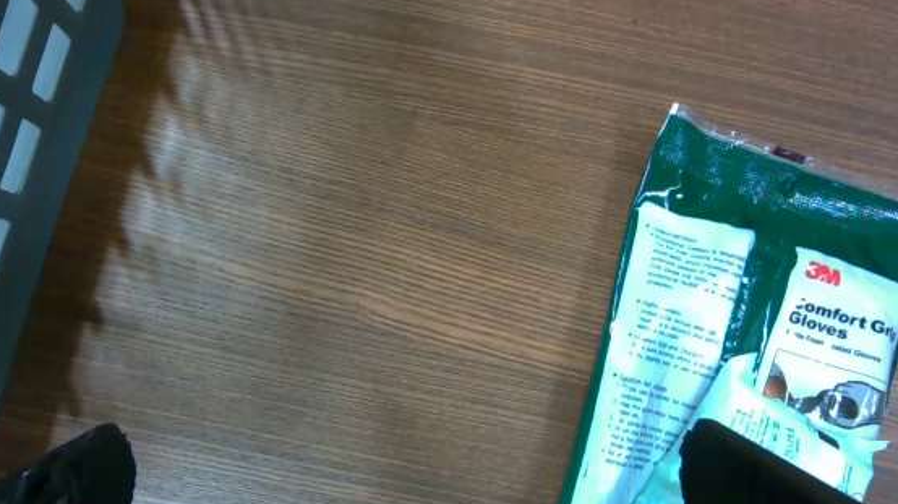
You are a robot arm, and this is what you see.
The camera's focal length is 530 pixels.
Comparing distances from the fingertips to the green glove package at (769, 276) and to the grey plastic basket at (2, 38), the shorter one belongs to the grey plastic basket.
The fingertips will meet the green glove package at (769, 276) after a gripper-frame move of 16.2 cm to the right, 3.4 cm down and 13.7 cm forward.
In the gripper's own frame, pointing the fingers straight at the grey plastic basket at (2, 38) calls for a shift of 12.7 cm to the left and 6.5 cm up.
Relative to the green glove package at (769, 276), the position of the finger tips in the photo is lower.
